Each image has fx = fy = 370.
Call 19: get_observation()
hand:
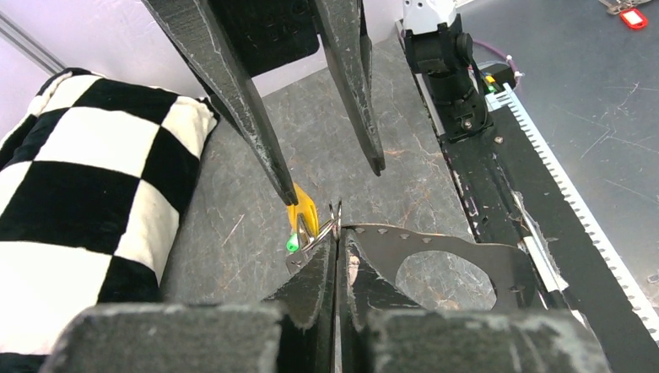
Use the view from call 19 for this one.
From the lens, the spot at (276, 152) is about 5.3 inches away.
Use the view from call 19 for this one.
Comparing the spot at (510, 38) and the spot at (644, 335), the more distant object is the spot at (510, 38).
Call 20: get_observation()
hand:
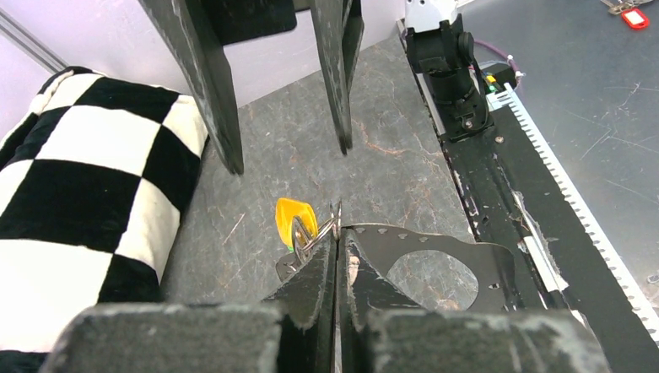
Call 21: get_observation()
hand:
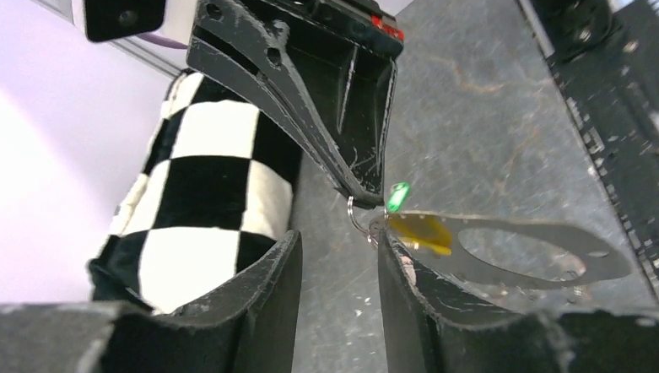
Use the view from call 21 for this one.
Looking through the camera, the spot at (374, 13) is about 7.4 inches away.
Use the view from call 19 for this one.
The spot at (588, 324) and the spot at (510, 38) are 19.3 inches apart.
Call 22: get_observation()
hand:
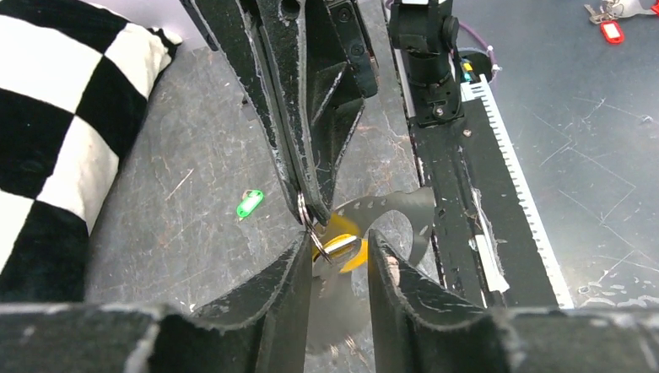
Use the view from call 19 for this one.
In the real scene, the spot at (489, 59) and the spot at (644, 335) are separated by 18.4 inches, point to point.
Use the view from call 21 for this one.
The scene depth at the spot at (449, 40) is 24.6 inches.
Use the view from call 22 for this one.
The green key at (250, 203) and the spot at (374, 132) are 8.6 inches apart.
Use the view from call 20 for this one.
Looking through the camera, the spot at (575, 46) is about 21.7 inches away.
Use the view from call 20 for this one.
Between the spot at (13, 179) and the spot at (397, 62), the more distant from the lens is the spot at (397, 62).
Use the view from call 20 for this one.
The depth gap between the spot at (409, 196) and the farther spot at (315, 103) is 9.6 inches.
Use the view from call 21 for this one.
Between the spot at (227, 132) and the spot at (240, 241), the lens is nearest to the spot at (240, 241).
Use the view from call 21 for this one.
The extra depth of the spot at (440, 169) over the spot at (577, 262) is 7.1 inches.
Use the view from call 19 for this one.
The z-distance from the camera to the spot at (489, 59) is 24.4 inches.
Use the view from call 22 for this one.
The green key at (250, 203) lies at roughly 22.0 inches from the camera.
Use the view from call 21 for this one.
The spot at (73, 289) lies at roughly 24.8 inches from the camera.
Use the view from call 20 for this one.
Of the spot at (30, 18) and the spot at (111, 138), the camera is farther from the spot at (30, 18).
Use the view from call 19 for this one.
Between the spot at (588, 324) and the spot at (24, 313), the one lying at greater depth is the spot at (24, 313).
